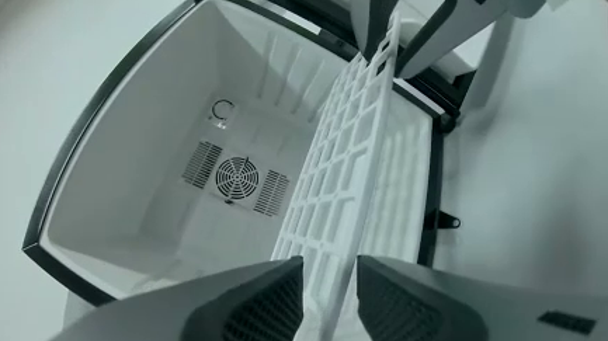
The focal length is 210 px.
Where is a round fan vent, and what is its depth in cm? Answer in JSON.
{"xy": [238, 177], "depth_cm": 38.4}
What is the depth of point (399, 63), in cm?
15.6
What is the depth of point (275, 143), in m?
0.436
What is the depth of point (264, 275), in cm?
6.9
